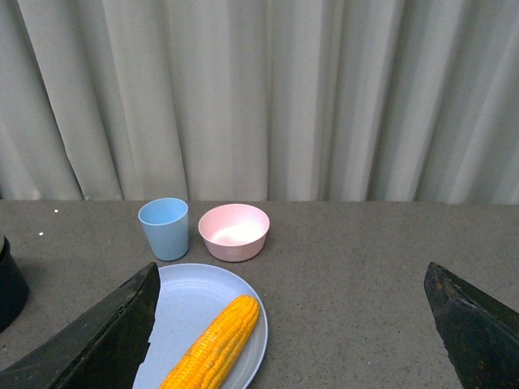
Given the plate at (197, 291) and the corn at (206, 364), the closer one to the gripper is the corn.
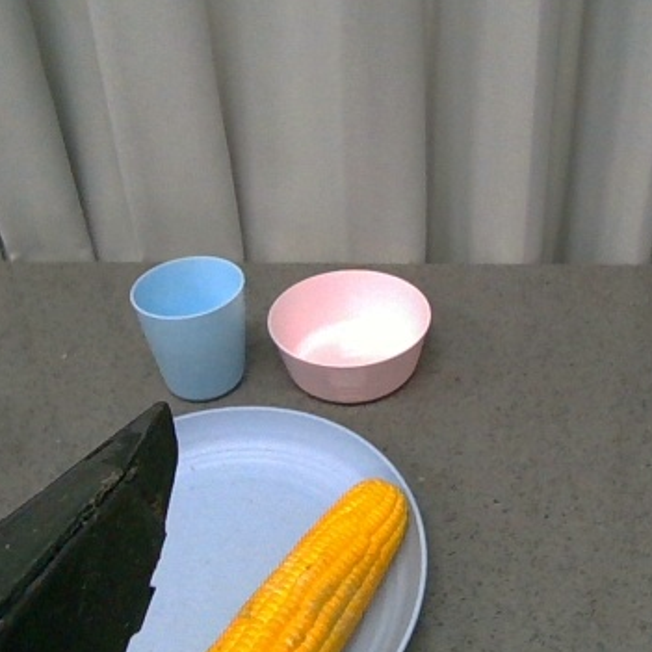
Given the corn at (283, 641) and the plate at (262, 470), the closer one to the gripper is the corn.
